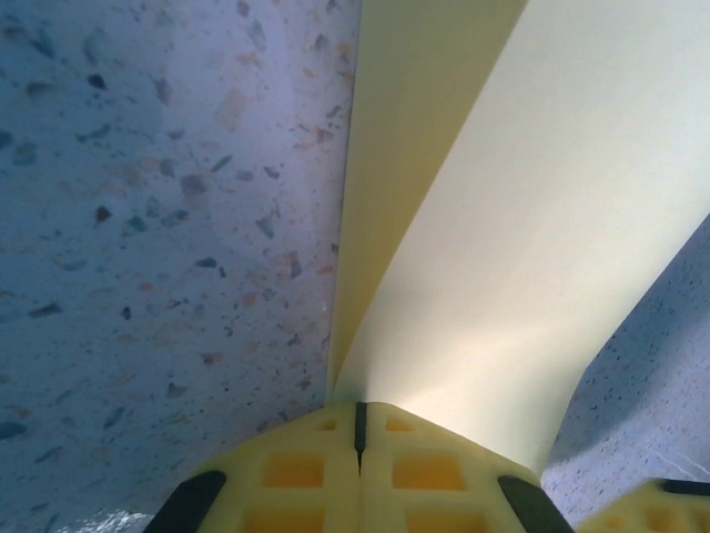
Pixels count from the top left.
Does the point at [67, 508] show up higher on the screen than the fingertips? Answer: No.
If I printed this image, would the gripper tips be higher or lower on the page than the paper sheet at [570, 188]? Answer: Lower.
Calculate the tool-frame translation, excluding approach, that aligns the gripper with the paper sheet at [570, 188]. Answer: Right: 5.2 cm, up: 4.2 cm.
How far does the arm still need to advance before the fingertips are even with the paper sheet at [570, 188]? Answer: Around 3.7 cm.
